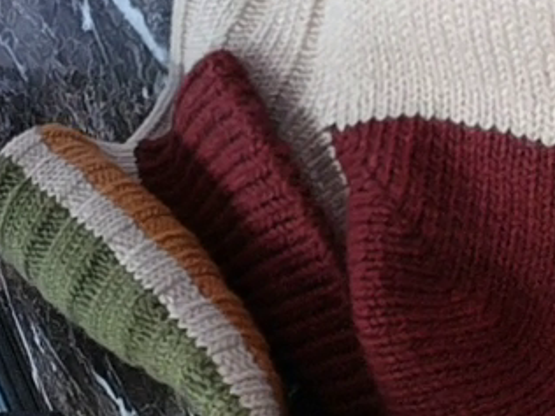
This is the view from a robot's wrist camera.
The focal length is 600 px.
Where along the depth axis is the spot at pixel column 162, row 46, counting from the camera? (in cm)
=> about 12.2 cm
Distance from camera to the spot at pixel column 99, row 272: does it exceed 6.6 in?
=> no
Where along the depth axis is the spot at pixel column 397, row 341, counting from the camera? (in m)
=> about 0.072 m
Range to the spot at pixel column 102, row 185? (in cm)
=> about 9.4 cm
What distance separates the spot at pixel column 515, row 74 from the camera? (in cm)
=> about 6.4 cm
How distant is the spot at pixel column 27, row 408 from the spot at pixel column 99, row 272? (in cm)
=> about 22.5 cm
